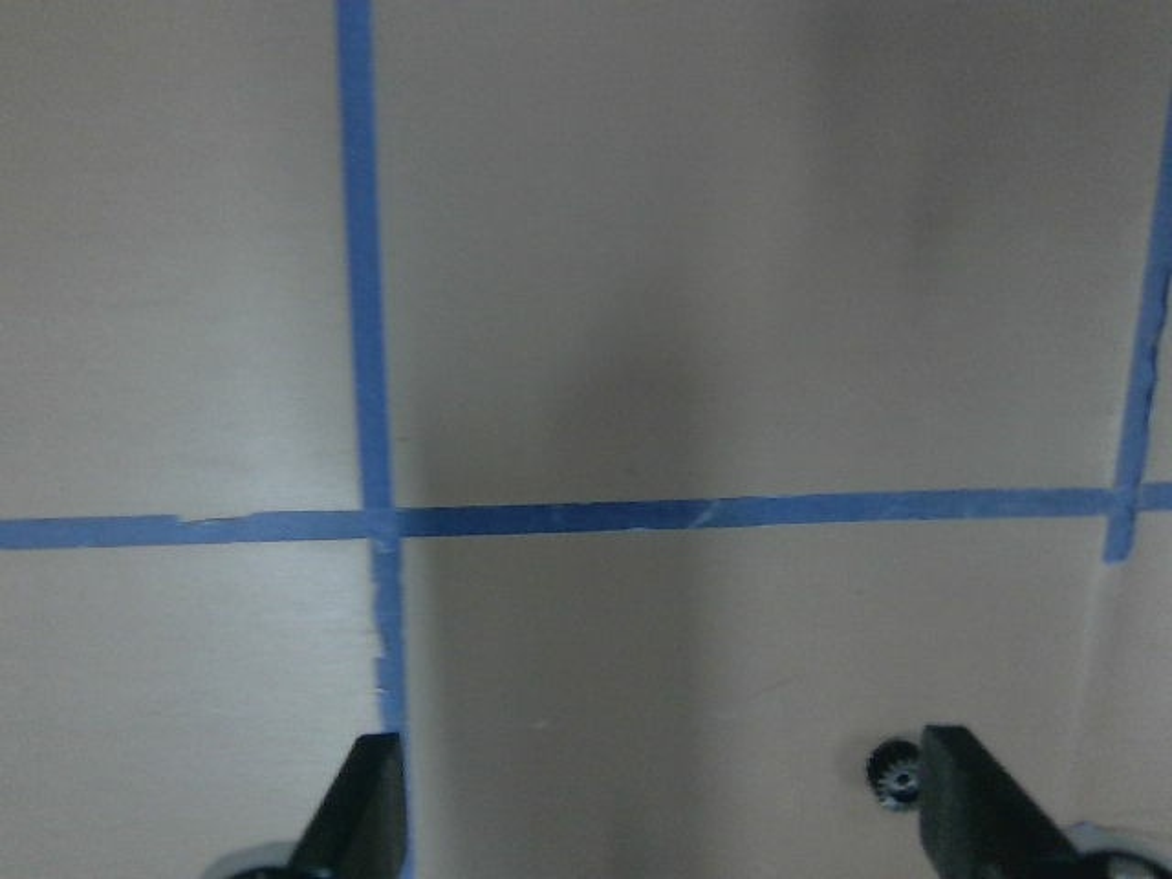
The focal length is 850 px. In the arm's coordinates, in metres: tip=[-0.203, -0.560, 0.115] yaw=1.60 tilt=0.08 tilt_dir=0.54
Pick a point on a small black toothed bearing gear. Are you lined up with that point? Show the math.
Small black toothed bearing gear: at (892, 764)
Where the gripper would land: (615, 550)
Error right in the picture ≈ 0.096 m
Error up in the picture ≈ -0.083 m
Picture right, in the arm's axes = (cos(yaw), sin(yaw)) = (cos(1.60), sin(1.60)) = (-0.029, 1.000)
Picture up, in the arm's axes = (-sin(yaw), cos(yaw)) = (-1.000, -0.029)
Move = error right × picture right + error up × picture up = 0.096 × (-0.029, 1.000) + (-0.083) × (-1.000, -0.029) = (0.080, 0.098) m
New position = tip + move = (-0.203, -0.560) + (0.080, 0.098) = (-0.123, -0.462) m
Length of the move = √(0.080² + 0.098²) = 0.127 m
Lined up (within 0.02 m)? 0.127 ≥ 0.02, so no
